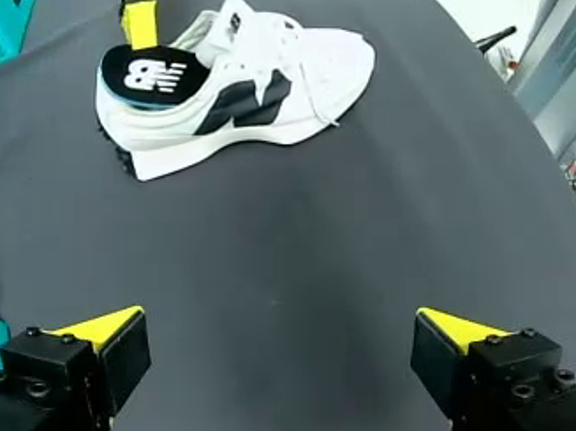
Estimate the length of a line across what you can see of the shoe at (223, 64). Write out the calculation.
Physical size ≈ 13.6 cm
Edge pixels: (199, 18), (265, 141)
Size in pixels = √((265 - 199)² + (141 - 18)²) = 140 px
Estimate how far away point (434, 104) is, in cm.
41.1
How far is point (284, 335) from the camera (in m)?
0.292
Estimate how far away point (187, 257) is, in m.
0.321
